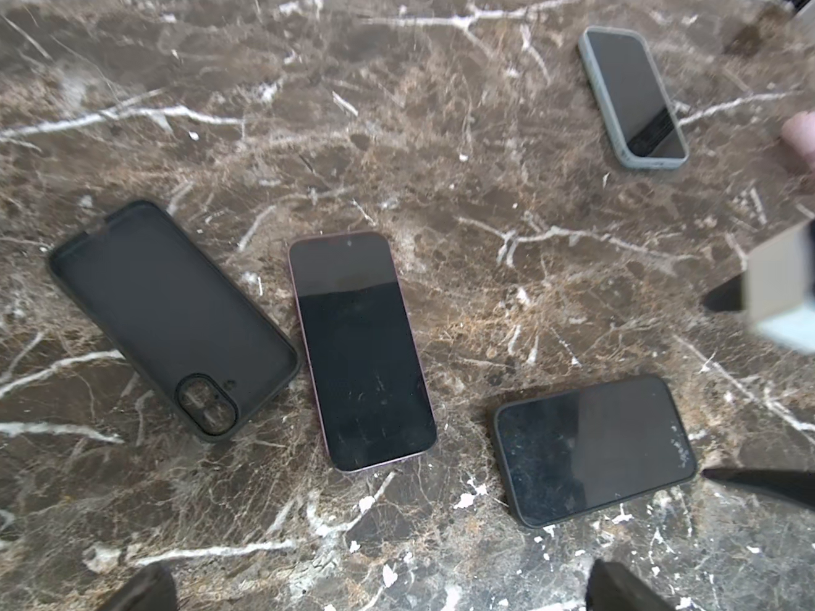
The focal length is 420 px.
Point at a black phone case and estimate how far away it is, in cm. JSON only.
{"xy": [142, 281], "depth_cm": 25.6}
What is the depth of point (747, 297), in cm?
15.1
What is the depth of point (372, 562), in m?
0.239
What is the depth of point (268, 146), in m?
0.307
